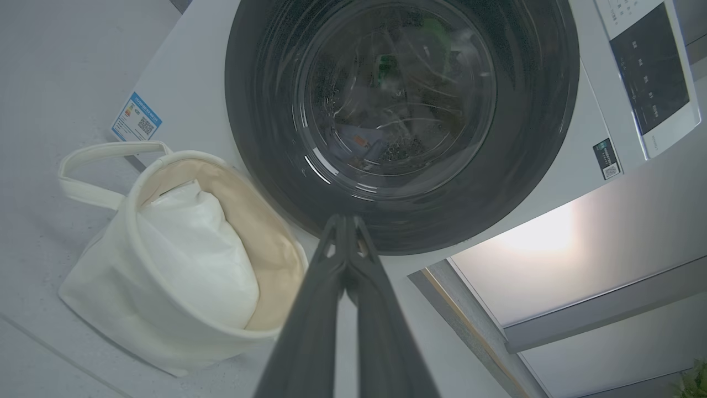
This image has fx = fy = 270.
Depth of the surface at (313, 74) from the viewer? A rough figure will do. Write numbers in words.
Forty-three centimetres.
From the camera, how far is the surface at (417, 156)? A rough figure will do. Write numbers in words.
Forty-seven centimetres.
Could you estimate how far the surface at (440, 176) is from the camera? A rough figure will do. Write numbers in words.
Forty-six centimetres.
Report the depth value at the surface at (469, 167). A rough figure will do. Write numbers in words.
Forty-three centimetres.
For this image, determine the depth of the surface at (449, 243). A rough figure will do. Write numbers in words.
Forty-six centimetres.
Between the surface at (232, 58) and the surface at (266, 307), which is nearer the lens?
The surface at (232, 58).
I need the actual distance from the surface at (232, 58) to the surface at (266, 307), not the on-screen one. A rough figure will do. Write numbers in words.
Forty-one centimetres.
